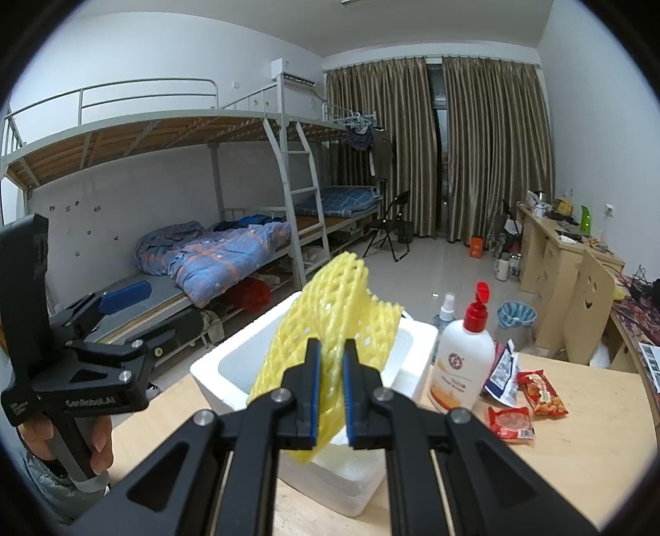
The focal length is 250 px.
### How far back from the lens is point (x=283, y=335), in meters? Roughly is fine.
0.13 m.

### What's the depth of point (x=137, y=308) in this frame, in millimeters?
1114 mm.

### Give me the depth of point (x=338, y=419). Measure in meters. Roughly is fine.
0.10 m.

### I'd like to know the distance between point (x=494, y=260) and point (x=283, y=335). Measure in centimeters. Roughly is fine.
310 cm.

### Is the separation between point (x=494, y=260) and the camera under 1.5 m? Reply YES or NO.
NO.

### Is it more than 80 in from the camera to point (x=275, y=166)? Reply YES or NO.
YES.

